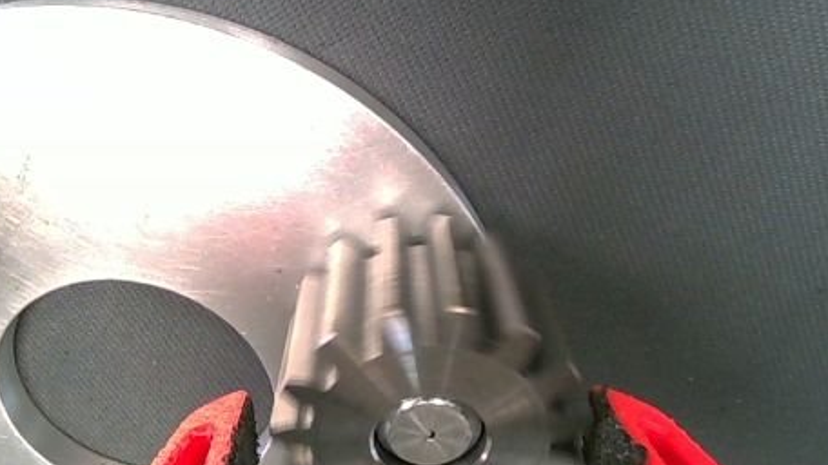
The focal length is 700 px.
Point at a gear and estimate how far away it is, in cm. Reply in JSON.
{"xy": [423, 424], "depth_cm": 8.8}
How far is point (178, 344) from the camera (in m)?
0.128
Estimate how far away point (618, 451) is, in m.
0.082
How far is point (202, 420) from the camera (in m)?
0.088
